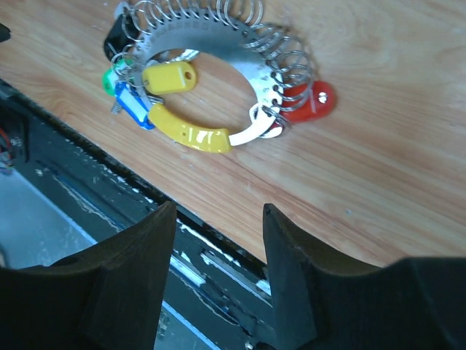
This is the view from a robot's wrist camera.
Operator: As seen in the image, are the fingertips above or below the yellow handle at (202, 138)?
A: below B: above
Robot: A
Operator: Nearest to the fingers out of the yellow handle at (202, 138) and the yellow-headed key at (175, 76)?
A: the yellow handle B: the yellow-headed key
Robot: A
